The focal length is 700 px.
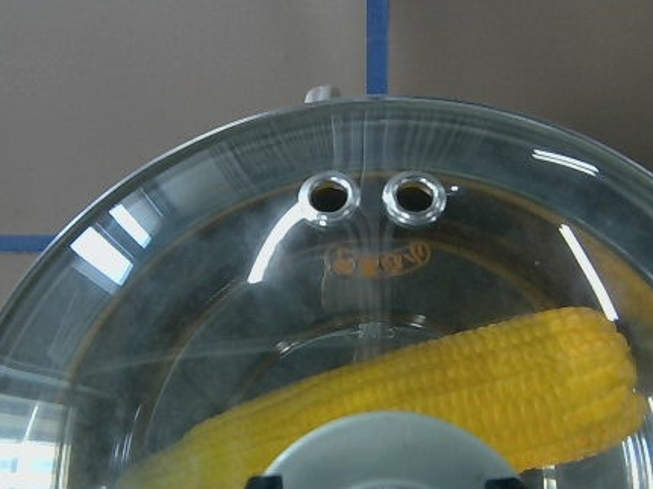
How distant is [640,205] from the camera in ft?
0.637

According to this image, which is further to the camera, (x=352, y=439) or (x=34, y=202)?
(x=34, y=202)

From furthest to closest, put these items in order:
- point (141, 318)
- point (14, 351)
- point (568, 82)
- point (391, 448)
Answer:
1. point (568, 82)
2. point (141, 318)
3. point (14, 351)
4. point (391, 448)

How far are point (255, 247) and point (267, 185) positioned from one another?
24 mm

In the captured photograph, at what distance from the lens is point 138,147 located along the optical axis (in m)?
0.340

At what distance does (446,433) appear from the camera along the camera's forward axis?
0.158 meters

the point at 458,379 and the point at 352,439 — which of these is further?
the point at 458,379

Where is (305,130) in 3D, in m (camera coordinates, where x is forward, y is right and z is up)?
(0.205, -0.006, 0.033)

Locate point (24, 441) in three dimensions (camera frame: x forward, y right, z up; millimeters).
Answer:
(204, -88, -57)

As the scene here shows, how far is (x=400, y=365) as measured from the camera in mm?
234

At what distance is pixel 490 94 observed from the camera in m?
0.333

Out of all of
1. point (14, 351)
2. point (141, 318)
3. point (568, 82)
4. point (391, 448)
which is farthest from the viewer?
point (568, 82)

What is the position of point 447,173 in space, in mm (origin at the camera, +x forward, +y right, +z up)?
(209, 36, 21)

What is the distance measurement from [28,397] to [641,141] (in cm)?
27.8

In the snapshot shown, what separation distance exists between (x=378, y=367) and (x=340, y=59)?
0.551 ft

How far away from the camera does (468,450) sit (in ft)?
0.511

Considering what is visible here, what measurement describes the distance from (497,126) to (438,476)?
100 millimetres

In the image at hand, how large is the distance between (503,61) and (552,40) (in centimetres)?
2.6

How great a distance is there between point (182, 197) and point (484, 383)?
0.111m

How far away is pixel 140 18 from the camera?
350 mm

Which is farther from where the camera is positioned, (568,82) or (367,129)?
(568,82)

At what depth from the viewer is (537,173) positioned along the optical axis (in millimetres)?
203

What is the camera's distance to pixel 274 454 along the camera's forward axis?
0.740 ft
